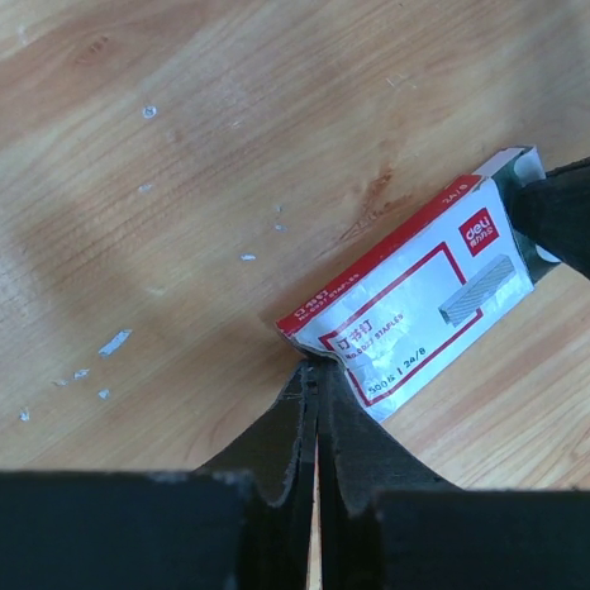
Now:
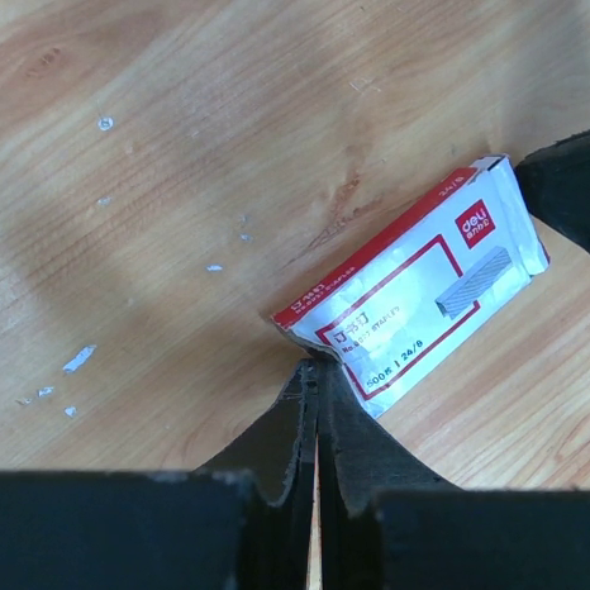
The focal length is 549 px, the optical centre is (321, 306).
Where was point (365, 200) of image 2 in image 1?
[396, 195]
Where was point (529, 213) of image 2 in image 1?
moved
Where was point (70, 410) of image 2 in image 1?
[103, 393]
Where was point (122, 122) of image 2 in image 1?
[165, 110]
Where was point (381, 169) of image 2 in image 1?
[413, 164]
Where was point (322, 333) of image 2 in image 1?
moved
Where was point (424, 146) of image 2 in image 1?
[456, 143]
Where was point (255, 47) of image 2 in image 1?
[296, 40]
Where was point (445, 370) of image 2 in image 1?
[467, 365]
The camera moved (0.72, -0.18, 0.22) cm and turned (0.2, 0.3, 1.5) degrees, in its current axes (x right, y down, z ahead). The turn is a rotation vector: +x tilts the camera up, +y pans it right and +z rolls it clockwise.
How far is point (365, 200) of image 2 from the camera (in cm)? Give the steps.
In image 1: (396, 195)
Lens distortion: small
Corrected for the turn = (396, 195) rotated by (-0.2, -0.3, -1.5) degrees = (390, 195)
Shift in x = 390 - 365 = 25 px
Pixels from centre = 390 - 321 = 69 px
Depth = (focal length · move right - pixels from centre · move ahead) / shift = (549 · 0.72 - 69 · 0.22) / 25 = (395.28 - 15.18) / 25 = 380.1 / 25 = 15.2 cm
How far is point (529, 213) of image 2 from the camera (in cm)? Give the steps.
In image 1: it moved, so can't triangulate
Estimated depth ≈ 15.8 cm
